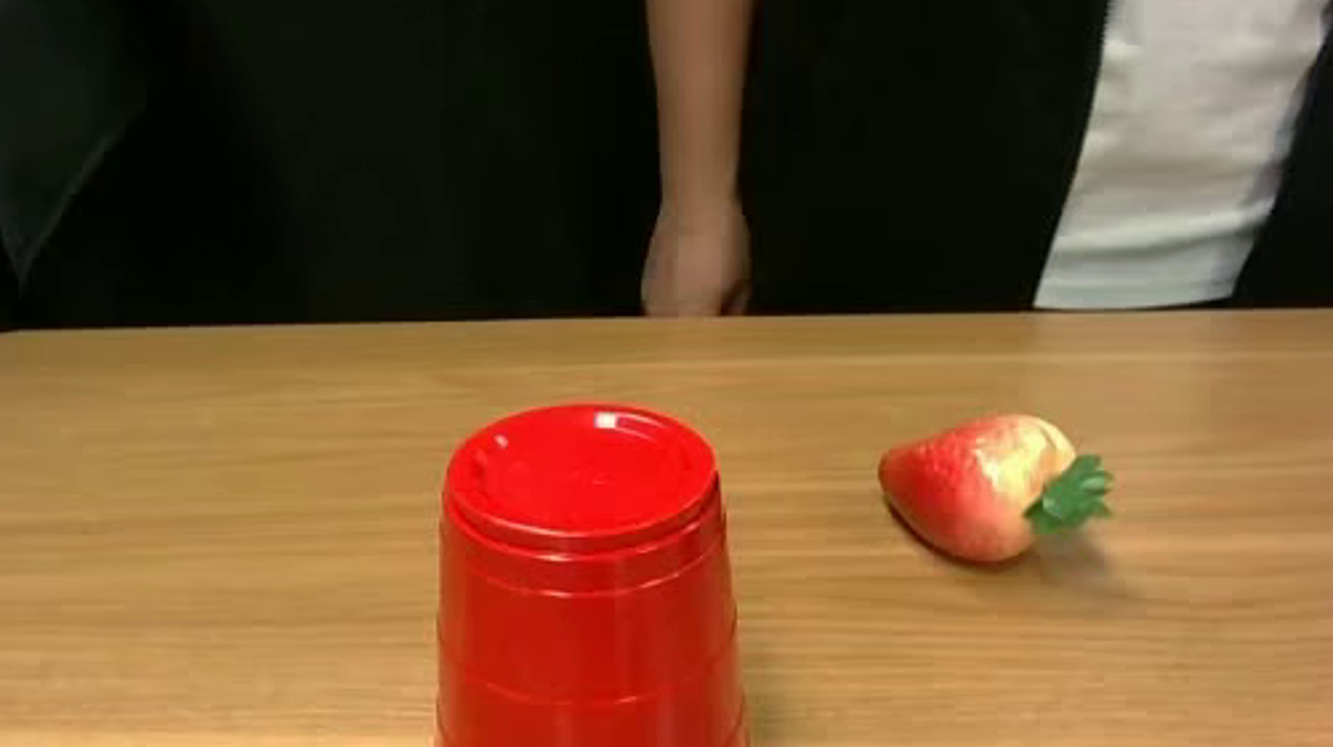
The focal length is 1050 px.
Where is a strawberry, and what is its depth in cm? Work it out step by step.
Location: (996, 482)
Edges: (904, 520), (1085, 457)
Size in pixels = √((1085 − 904)² + (520 − 457)²) = 192 px
Real size ≈ 6.6 cm
Distance = focal length × real size ÷ size in pixels = 1050 × 6.6 ÷ 192 = 36.1 cm
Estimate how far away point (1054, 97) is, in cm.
57.8
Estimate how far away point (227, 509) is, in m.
0.45
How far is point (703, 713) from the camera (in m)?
0.24
